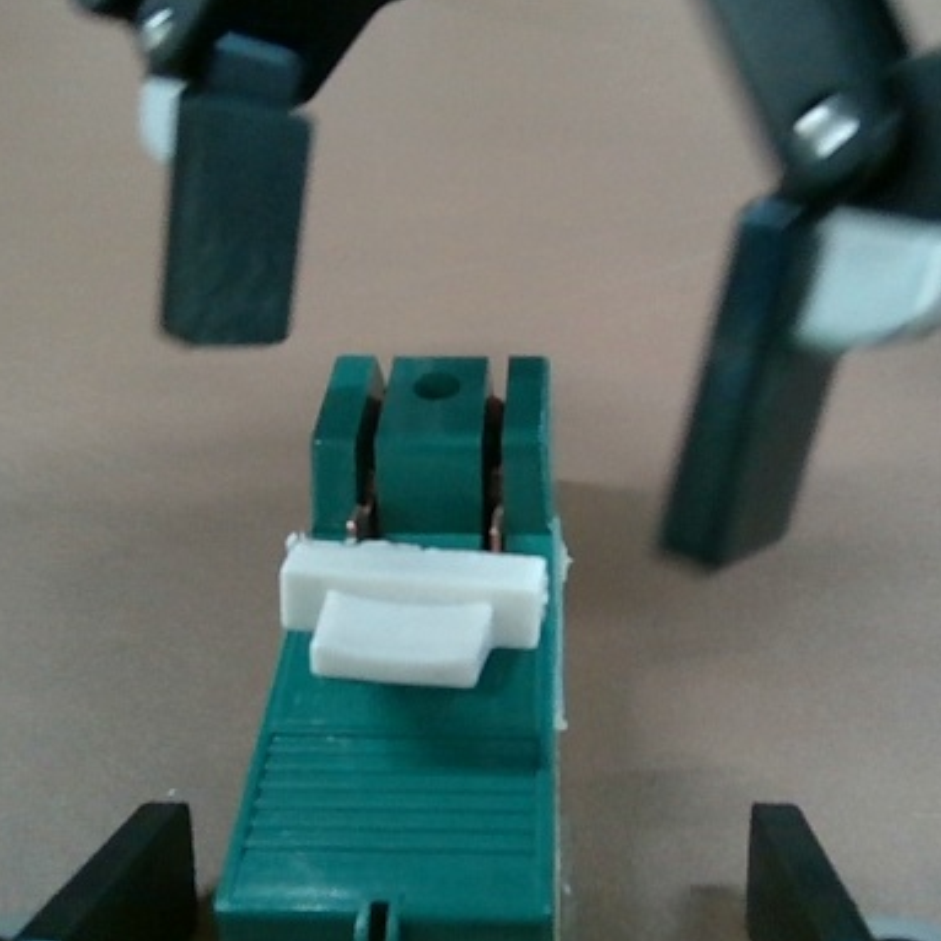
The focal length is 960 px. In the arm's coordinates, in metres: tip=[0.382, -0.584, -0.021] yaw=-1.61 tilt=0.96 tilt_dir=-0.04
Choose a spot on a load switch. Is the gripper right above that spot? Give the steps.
Load switch: at (406, 738)
Where the gripper would land: (471, 862)
Gap right in the picture ≈ -0.007 m
Gap up in the picture ≈ -0.005 m (measured in the arm's xy plane; from this camera angle, the point appears above the landing spot)
Picture right, in the arm's axes = (cos(yaw), sin(yaw)) = (cos(-1.61), sin(-1.61)) = (-0.039, -0.999)
Picture up, in the arm's axes = (-sin(yaw), cos(yaw)) = (0.999, -0.039)
Move = gap right * picture right + gap up * picture up = -0.007 * (-0.039, -0.999) + (-0.005) * (0.999, -0.039) = (-0.005, 0.007) m
Target = tip + move = (0.382, -0.584) + (-0.005, 0.007) = (0.377, -0.577) m
Length of the move = sqrt((-0.005)^2 + 0.007^2) = 0.009 m
Lined up (within 0.02 m)? 0.009 < 0.02, so yes
